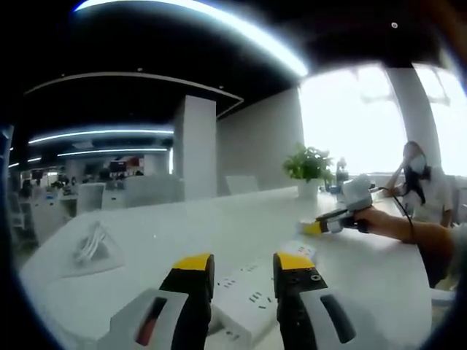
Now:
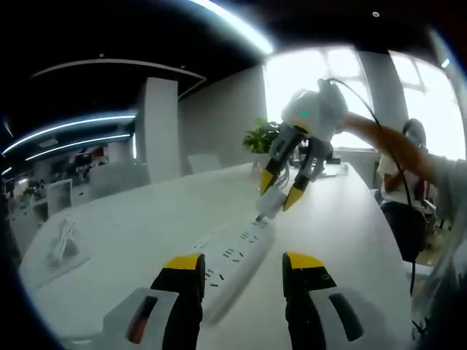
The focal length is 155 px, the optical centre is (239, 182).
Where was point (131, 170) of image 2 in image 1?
[168, 184]
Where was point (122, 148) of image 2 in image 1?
[159, 161]
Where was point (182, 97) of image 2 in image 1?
[220, 117]
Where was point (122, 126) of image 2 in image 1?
[159, 140]
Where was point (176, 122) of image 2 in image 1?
[214, 141]
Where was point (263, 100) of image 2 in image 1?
[300, 124]
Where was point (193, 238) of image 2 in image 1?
[235, 257]
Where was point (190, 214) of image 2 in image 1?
[230, 234]
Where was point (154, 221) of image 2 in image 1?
[193, 237]
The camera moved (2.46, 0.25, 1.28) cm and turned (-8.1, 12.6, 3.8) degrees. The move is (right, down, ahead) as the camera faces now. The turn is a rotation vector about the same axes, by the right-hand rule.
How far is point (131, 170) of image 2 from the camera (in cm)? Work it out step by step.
In image 1: (168, 184)
Lens distortion: too large to triangulate
Depth by eye ≈ 95.9 cm
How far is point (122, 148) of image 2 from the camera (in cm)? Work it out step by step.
In image 1: (159, 161)
Lens distortion: too large to triangulate
Depth by eye ≈ 316.0 cm
